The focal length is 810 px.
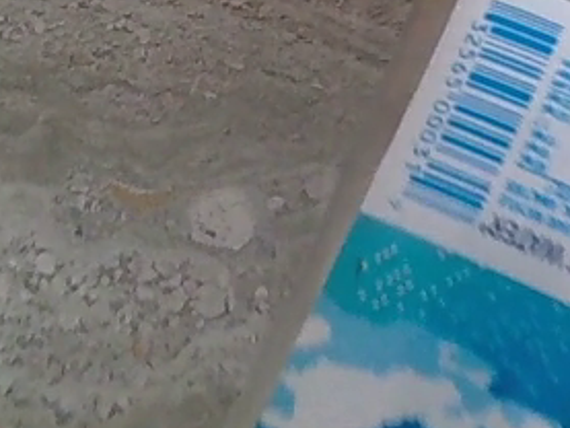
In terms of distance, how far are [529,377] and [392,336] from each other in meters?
0.01

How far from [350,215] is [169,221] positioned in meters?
0.06

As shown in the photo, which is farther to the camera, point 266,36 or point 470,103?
point 266,36

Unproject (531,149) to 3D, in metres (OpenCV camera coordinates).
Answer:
(0.023, -0.006, 0.074)

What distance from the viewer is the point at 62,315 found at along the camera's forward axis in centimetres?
13.5

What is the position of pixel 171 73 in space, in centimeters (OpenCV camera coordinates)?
(-1.8, -2.3, 13.6)

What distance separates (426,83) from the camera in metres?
0.08

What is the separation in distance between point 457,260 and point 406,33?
0.06 m

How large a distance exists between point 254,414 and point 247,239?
5.5cm

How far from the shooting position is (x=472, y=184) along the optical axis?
7.5 cm

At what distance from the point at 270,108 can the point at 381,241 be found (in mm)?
61

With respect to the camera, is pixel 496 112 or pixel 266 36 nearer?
pixel 496 112

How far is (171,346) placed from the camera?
0.435 ft

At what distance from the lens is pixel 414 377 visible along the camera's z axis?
0.242 ft

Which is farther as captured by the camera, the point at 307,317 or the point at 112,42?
the point at 112,42

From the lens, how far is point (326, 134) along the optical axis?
0.13 m

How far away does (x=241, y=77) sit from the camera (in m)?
0.13

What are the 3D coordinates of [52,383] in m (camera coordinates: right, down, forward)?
(-0.036, 0.027, 0.135)

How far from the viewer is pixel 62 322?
135 millimetres

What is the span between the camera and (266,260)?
0.13 m

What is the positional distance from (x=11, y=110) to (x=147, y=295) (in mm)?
38
